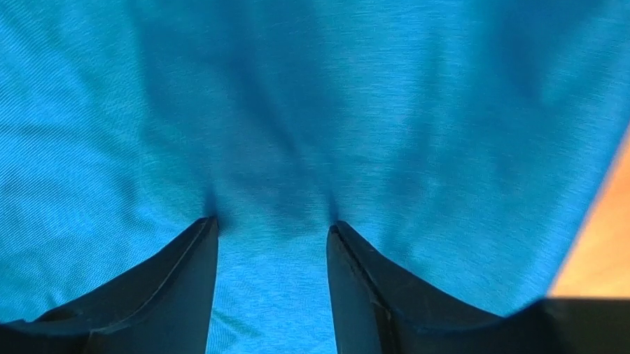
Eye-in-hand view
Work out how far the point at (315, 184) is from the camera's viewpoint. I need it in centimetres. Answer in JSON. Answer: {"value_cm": 14.7}
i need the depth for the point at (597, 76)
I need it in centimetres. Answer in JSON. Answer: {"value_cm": 13.8}
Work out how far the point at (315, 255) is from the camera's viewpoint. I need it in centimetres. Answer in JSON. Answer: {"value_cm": 16.4}
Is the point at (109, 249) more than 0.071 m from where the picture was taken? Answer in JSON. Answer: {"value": true}
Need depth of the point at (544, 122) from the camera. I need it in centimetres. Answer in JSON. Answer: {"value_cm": 14.5}
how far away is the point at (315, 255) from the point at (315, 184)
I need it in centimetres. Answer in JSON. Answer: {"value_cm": 3.1}
